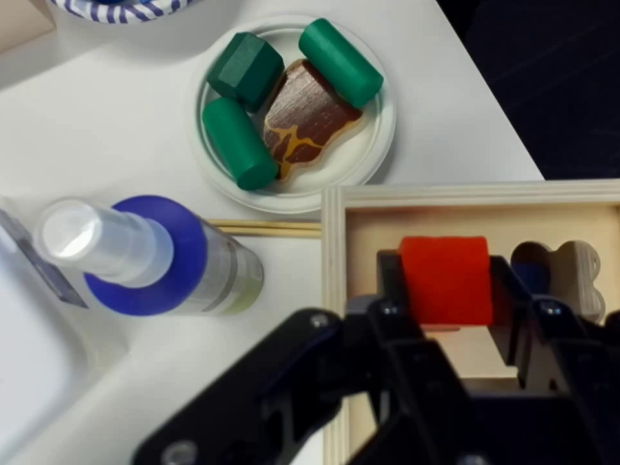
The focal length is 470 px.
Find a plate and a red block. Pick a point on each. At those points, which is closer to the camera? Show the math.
Plate: at (352, 159), depth ~ 34.2 cm
Red block: at (444, 260), depth ~ 15.7 cm
Depths: 15.7 < 34.2
Closer to the camera: red block
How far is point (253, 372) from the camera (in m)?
0.099
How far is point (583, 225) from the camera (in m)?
0.208
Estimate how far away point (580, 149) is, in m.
1.155
